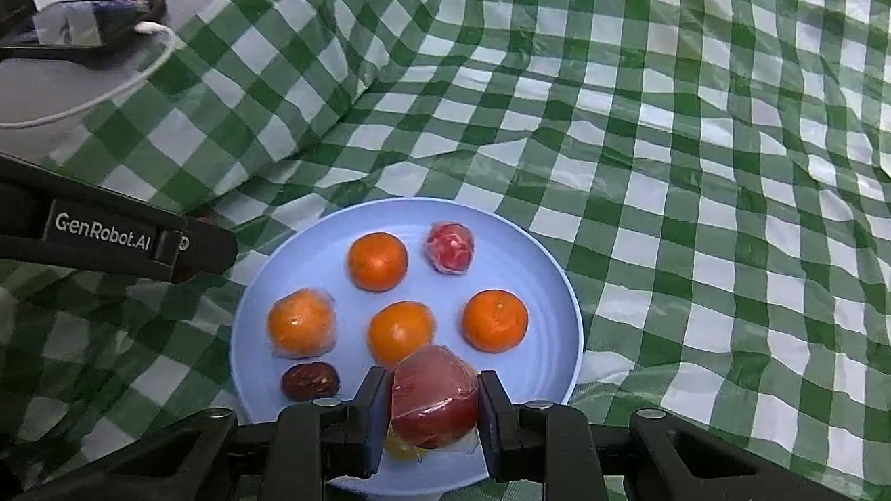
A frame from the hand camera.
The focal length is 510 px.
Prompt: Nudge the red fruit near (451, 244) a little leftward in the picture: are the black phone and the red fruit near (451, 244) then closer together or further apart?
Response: Closer together

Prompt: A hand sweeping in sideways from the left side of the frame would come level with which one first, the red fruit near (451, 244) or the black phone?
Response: The black phone

